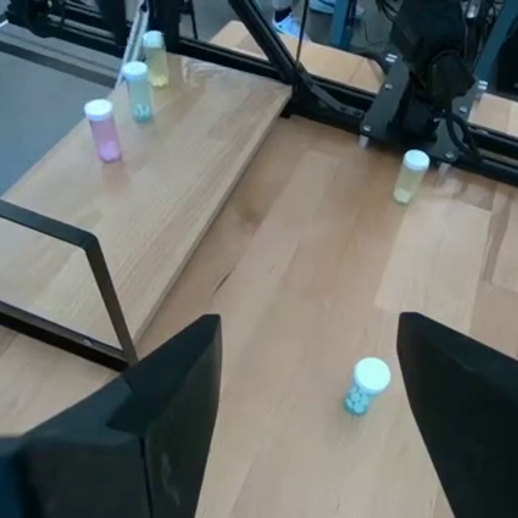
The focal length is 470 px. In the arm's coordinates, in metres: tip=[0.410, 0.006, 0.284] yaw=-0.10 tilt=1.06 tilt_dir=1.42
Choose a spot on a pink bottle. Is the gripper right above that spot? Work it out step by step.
Pink bottle: pixel (98, 108)
Where the gripper would land: below the picture
Error right in the picture ≈ -0.168 m
Error up in the picture ≈ 0.342 m
Picture right, in the arm's axes = (cos(yaw), sin(yaw)) = (cos(-0.10), sin(-0.10)) = (0.995, -0.100)
Picture up, in the arm's axes = (-sin(yaw), cos(yaw)) = (0.100, 0.995)
Move = error right × picture right + error up × picture up = -0.168 × (0.995, -0.100) + 0.342 × (0.100, 0.995) = (-0.133, 0.357) m
Goal = tip + move = (0.410, 0.006) + (-0.133, 0.357) = (0.277, 0.363) m
Distance to move = √((-0.133)² + 0.357²) = 0.381 m
Lined up (within 0.02 m)? 0.381 ≥ 0.02, so no
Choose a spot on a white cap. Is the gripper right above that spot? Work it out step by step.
White cap: pixel (370, 371)
Where the gripper would land: below the picture
Error right in the picture ≈ 0.081 m
Error up in the picture ≈ 0.104 m
Picture right, in the arm's axes = (cos(yaw), sin(yaw)) = (cos(-0.10), sin(-0.10)) = (0.995, -0.100)
Picture up, in the arm's axes = (-sin(yaw), cos(yaw)) = (0.100, 0.995)
Move = error right × picture right + error up × picture up = 0.081 × (0.995, -0.100) + 0.104 × (0.100, 0.995) = (0.091, 0.095) m
Goal = tip + move = (0.410, 0.006) + (0.091, 0.095) = (0.501, 0.101) m
Distance to move = √(0.091² + 0.095²) = 0.132 m
Lined up (within 0.02 m)? 0.132 ≥ 0.02, so no
